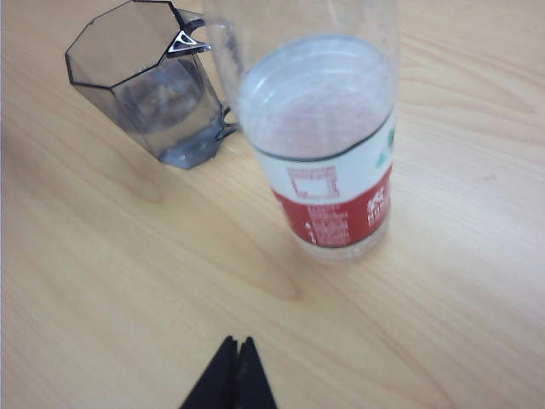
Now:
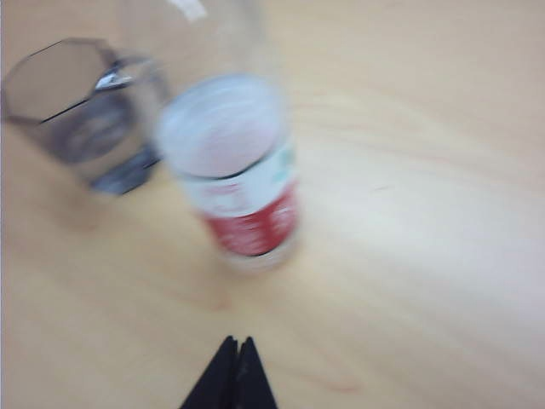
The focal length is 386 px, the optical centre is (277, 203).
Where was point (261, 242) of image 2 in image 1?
[346, 234]
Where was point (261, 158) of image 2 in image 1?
[363, 140]
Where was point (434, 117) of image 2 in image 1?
out of view
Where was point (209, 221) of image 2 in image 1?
[286, 207]
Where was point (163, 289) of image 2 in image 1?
[231, 273]
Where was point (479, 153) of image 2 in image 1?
out of view
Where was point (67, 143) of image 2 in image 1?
[135, 113]
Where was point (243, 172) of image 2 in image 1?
[339, 155]
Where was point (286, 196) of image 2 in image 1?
[383, 184]
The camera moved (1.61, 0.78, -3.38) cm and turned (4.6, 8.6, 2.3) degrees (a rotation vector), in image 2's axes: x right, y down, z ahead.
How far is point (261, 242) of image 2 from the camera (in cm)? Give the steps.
Same point in image 1: (346, 234)
Lens distortion: small
Corrected for the turn = (346, 234) rotated by (-4.6, -8.6, -2.3) degrees = (289, 263)
Disparity in x = 289 - 261 = 28 px
Pixels from centre = 289 - 277 = 12 px
Depth = (focal length * move right - pixels from centre * move ahead) / disparity = (386 * 1.61 - 12 * (-3.38)) / 28 = (621.46 - (-40.56)) / 28 = 662.02 / 28 = 23.6 cm
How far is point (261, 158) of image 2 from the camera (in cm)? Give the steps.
Same point in image 1: (363, 140)
Lens distortion: small
Corrected for the turn = (363, 140) rotated by (-4.6, -8.6, -2.3) degrees = (301, 170)
Disparity in x = 301 - 261 = 40 px
Pixels from centre = 301 - 277 = 24 px
Depth = (focal length * move right - pixels from centre * move ahead) / disparity = (386 * 1.61 - 24 * (-3.38)) / 40 = (621.46 - (-81.12)) / 40 = 702.58 / 40 = 17.6 cm
